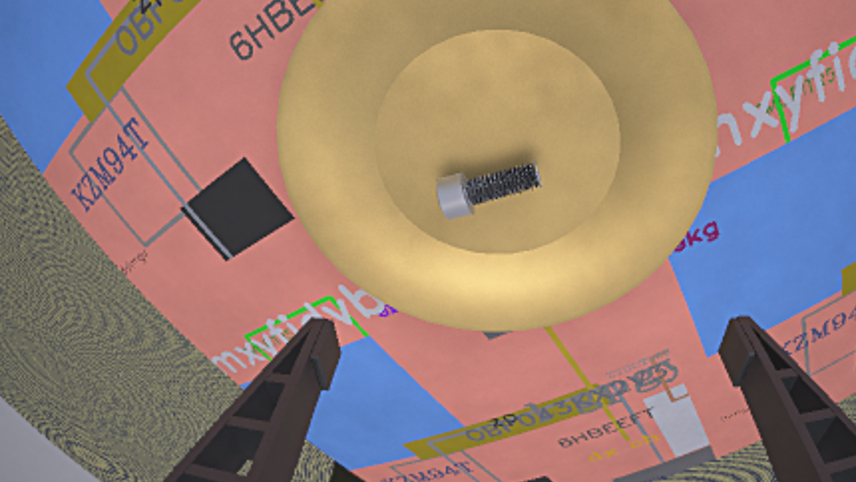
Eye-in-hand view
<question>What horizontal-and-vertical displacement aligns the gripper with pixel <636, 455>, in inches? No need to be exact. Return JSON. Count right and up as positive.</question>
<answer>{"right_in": 4, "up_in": -10}</answer>
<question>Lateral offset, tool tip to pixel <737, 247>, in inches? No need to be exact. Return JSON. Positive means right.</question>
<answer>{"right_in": 5}</answer>
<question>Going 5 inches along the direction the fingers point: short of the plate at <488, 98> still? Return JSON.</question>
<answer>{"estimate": false}</answer>
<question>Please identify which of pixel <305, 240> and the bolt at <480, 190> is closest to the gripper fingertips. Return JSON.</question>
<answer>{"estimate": "bolt at <480, 190>"}</answer>
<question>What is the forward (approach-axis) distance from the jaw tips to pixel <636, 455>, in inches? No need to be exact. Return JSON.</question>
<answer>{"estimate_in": 5}</answer>
